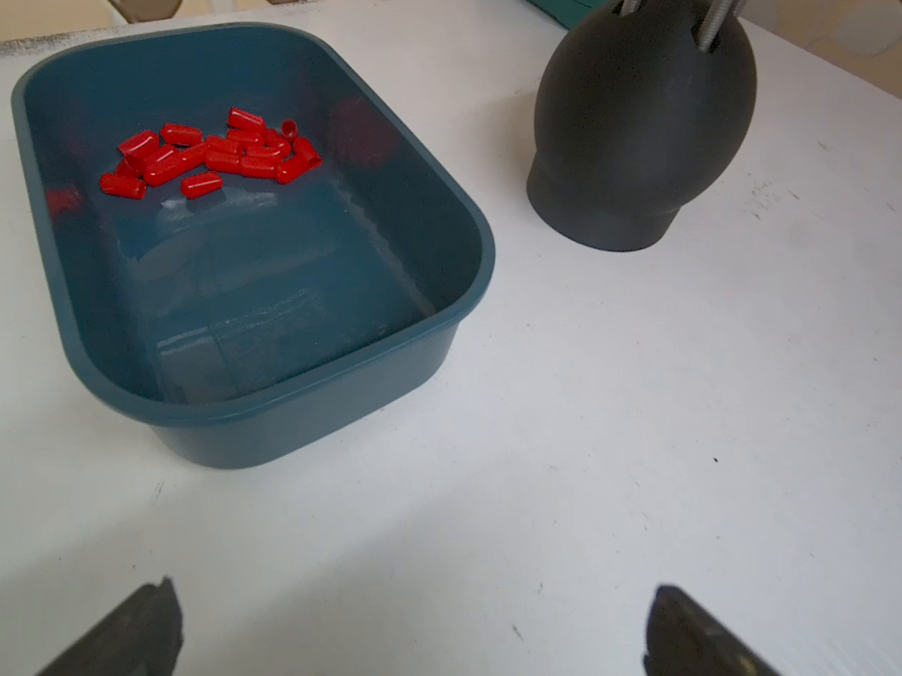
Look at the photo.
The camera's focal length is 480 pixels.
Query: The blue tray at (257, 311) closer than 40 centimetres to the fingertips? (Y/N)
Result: Y
